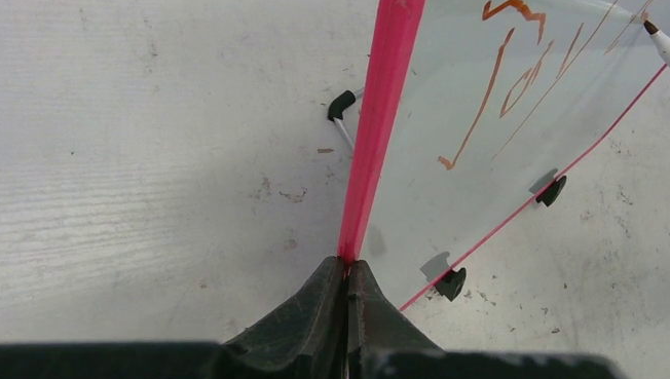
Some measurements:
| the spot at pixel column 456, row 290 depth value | 348 millimeters. |
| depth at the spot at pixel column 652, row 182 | 504 millimeters. |
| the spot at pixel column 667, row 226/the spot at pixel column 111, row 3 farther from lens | The spot at pixel column 667, row 226. |
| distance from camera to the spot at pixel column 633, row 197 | 483 millimeters. |
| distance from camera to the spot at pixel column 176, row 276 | 271 millimeters. |
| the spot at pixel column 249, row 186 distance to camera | 299 millimeters. |
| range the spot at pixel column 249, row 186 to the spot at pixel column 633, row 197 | 438 millimeters. |
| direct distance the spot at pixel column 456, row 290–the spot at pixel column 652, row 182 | 332 millimeters. |
